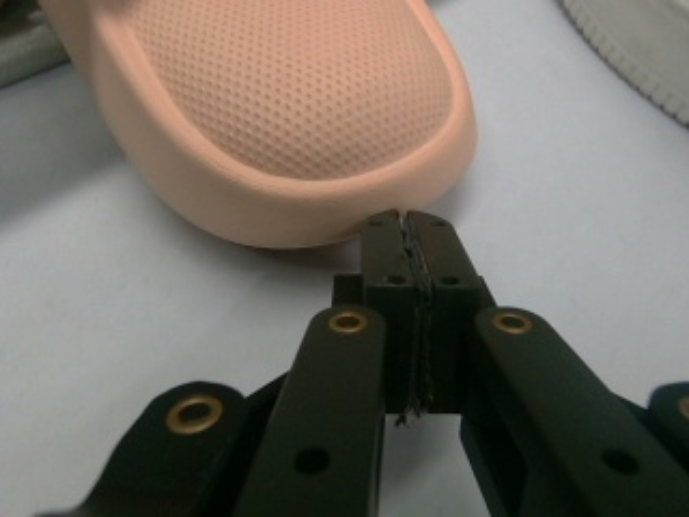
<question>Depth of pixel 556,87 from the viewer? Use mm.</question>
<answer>around 157 millimetres</answer>
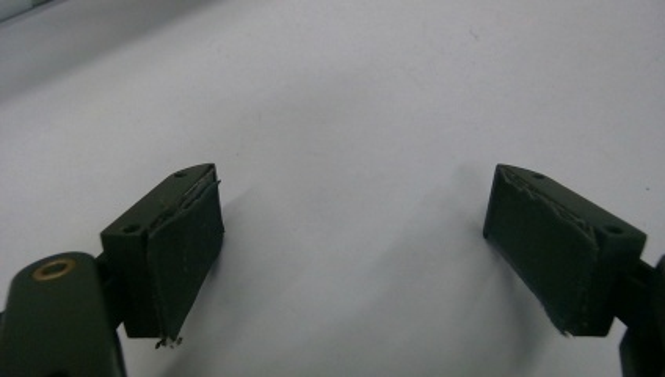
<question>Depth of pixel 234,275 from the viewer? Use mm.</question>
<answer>around 98 millimetres</answer>
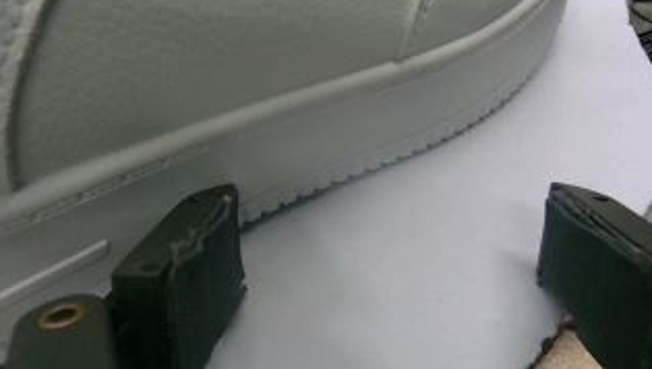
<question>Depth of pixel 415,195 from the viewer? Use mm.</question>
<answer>around 123 millimetres</answer>
